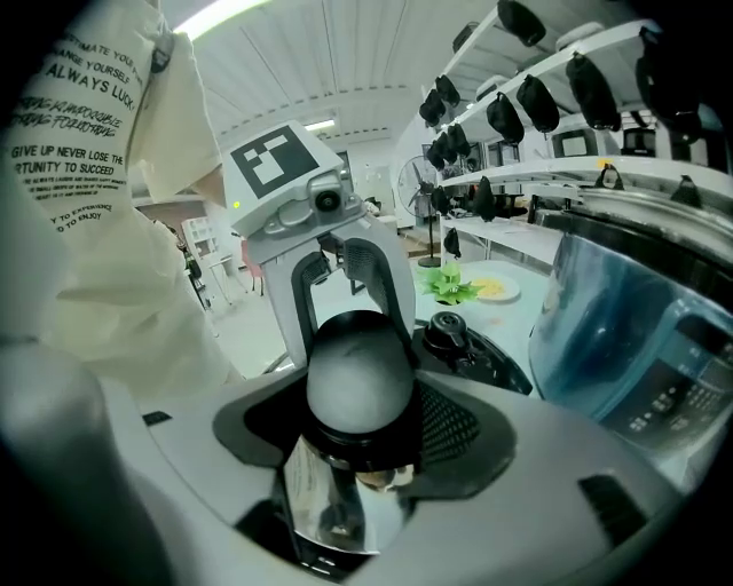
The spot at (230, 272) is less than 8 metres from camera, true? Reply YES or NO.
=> YES
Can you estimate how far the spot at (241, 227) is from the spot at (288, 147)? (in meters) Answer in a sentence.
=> A straight line from the spot at (288, 147) to the spot at (241, 227) would be 0.07 metres long.
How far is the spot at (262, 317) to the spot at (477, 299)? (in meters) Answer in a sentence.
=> Measured in 3D, the distance from the spot at (262, 317) to the spot at (477, 299) is 2.07 metres.
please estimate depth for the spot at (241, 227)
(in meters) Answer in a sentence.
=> Seen from the camera, the spot at (241, 227) lies at a depth of 0.11 metres.
